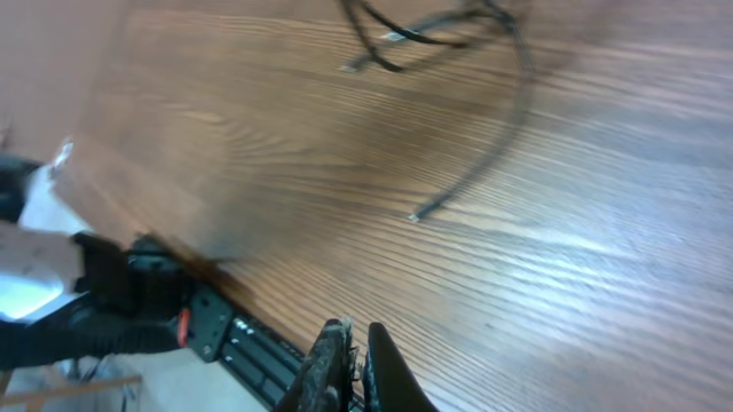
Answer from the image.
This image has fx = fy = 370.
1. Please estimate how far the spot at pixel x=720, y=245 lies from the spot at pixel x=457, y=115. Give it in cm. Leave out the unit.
21.9
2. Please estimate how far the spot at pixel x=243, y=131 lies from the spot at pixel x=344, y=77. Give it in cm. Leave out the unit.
16.7
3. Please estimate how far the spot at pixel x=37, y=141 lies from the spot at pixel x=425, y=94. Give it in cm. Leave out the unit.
84.4
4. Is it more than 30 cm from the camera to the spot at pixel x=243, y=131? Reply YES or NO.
YES.
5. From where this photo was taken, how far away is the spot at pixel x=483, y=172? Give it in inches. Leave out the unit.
13.2
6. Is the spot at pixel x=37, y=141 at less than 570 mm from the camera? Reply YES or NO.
NO.
